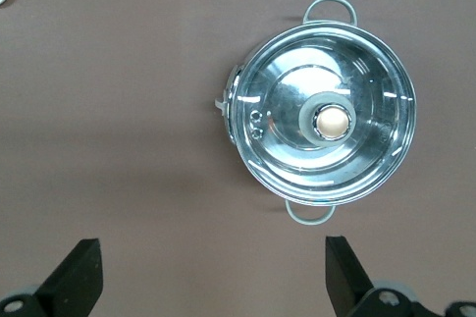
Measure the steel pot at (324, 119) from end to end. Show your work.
Physical size: about 24.3 cm
Endpoints: (252, 174), (392, 52)
Apparent size = sqrt((392 - 252)^2 + (174 - 52)^2) = 186 px
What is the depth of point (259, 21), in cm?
61.2
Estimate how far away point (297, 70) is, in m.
0.597
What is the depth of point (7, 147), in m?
0.636
